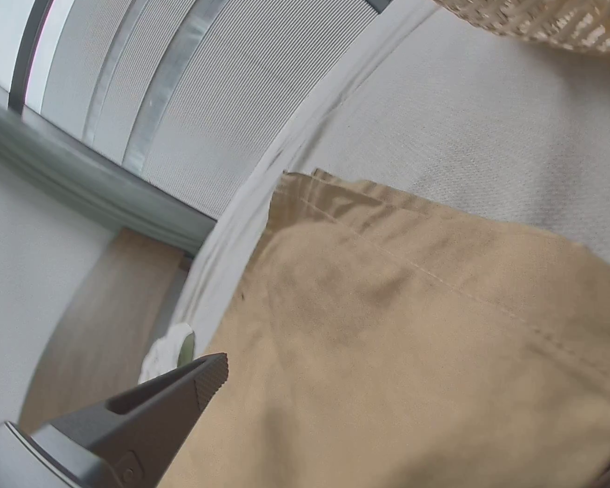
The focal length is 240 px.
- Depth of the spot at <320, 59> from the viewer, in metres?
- roughly 0.867 m
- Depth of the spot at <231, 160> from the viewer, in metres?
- roughly 1.139 m
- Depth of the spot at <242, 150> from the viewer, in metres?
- roughly 1.108 m
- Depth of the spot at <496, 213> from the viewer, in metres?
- roughly 0.064 m
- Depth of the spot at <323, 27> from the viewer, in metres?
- roughly 0.793 m
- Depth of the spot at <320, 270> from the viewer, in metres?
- roughly 0.138 m
